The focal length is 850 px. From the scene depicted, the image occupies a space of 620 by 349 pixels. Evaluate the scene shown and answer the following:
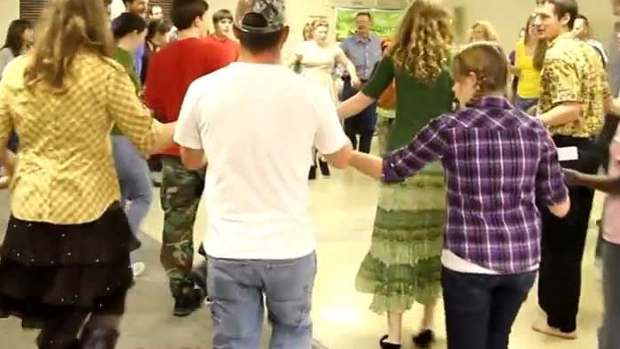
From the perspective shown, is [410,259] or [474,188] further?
[410,259]

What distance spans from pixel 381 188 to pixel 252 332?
118cm

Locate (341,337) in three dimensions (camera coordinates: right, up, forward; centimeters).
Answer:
(14, -76, 403)

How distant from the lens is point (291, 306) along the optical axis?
2504 millimetres

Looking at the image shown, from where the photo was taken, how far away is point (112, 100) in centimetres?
249

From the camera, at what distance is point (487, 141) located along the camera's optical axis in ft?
8.44

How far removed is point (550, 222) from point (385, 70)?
44.7 inches

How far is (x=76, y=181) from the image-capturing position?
8.11 feet

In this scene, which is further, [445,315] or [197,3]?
[197,3]

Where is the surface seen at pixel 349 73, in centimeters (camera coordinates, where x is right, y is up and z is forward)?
(38, 97, 819)

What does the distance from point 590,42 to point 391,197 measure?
138 centimetres

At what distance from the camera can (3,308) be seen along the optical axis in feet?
8.36

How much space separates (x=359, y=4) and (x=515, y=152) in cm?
1164

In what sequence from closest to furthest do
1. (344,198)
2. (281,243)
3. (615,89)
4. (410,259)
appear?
(281,243) < (410,259) < (615,89) < (344,198)

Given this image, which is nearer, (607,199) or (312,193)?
(607,199)

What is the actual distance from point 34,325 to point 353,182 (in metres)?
5.47

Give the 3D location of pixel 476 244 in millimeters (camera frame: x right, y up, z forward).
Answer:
(495, -205, 2593)

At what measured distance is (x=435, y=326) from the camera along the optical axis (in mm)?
4205

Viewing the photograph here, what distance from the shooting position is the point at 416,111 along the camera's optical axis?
11.2 ft

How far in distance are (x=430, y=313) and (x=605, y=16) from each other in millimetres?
8493

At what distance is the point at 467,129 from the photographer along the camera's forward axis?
2.59 m

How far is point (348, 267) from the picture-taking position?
5.19 m

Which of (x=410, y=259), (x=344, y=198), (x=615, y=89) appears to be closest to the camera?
(x=410, y=259)
